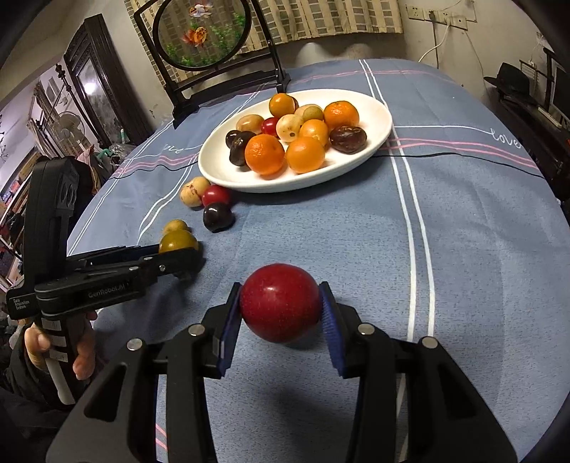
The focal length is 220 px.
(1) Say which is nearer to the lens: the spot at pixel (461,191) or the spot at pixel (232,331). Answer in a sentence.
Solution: The spot at pixel (232,331) is closer to the camera.
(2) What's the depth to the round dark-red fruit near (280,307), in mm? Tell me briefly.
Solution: Close to 92 millimetres.
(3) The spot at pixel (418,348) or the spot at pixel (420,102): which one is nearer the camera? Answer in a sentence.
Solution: The spot at pixel (418,348) sits closer.
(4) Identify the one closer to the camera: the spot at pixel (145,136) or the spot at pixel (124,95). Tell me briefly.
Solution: Should be the spot at pixel (124,95).
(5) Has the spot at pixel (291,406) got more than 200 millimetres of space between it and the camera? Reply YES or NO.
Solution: NO.
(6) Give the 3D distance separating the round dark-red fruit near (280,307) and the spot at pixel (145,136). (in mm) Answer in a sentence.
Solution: My estimate is 1853 millimetres.
